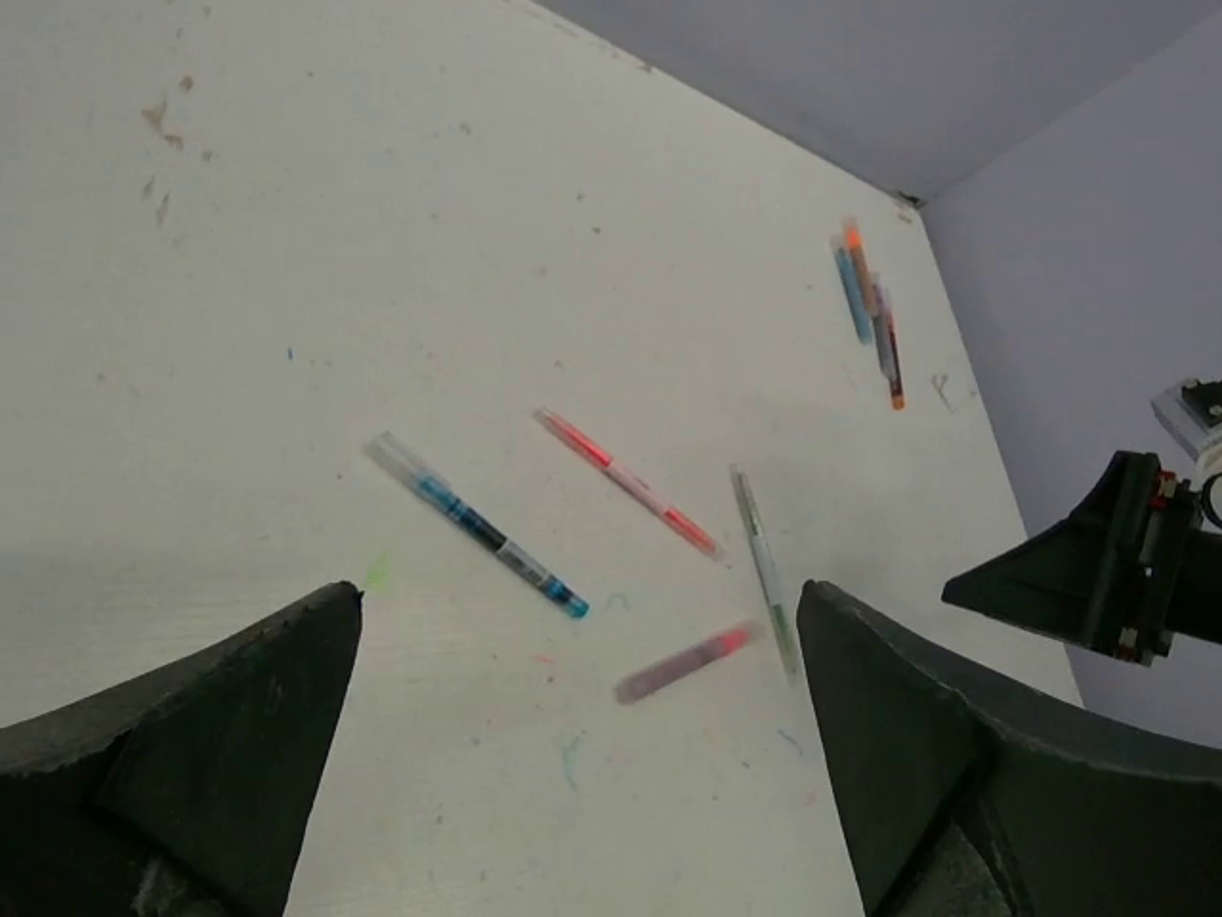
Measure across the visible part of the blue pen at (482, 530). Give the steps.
Physical size ≈ 14.1 cm
Opposite edges: (373, 439), (582, 614)
Size in pixels = √((582 - 373)² + (614 - 439)²) = 273 px
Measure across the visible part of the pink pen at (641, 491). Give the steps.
Physical size ≈ 14.8 cm
Opposite edges: (538, 409), (719, 553)
Size in pixels = √((719 - 538)² + (553 - 409)²) = 231 px
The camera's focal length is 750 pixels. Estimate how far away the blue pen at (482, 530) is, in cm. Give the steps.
Distance from the camera = focal length × physical size / size in pixels = 750 × 14.1 / 273 = 38.7 cm
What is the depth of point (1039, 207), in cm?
84.6
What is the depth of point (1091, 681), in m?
0.758
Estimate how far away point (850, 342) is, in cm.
69.3
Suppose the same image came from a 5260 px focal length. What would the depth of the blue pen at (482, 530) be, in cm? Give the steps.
Distance from the camera = focal length × physical size / size in pixels = 5260 × 14.1 / 273 = 271.7 cm
